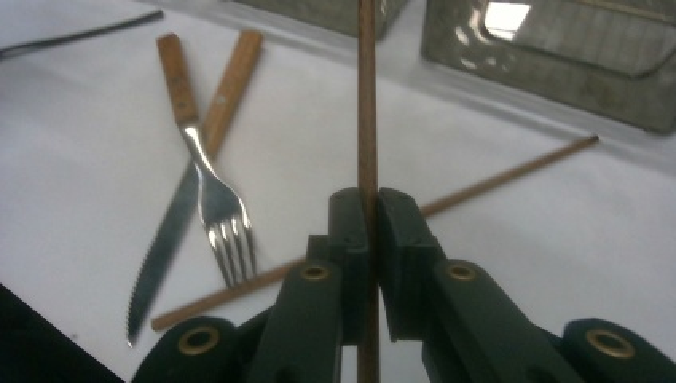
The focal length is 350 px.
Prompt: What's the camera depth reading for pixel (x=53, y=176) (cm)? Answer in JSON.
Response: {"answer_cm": 21.8}

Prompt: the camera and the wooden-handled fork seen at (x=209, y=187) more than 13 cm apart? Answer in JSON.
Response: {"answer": true}

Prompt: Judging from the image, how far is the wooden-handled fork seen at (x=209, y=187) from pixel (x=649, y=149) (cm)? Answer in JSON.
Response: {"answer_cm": 24.5}

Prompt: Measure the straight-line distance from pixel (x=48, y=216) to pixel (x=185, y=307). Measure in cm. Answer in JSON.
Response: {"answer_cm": 11.0}

